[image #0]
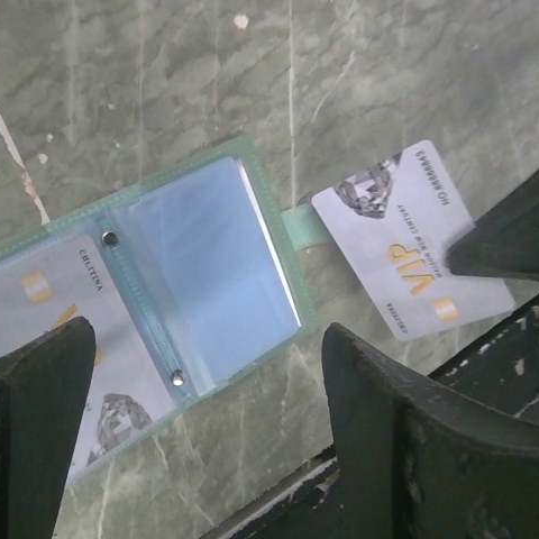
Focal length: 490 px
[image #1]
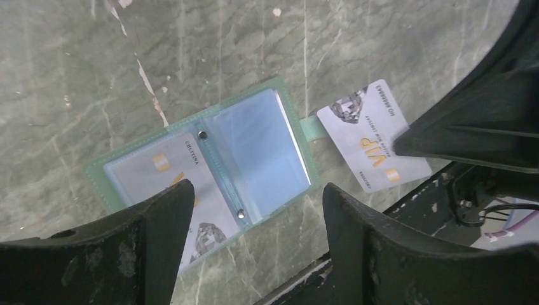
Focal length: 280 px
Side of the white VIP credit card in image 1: right.
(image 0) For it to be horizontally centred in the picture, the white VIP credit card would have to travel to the left.
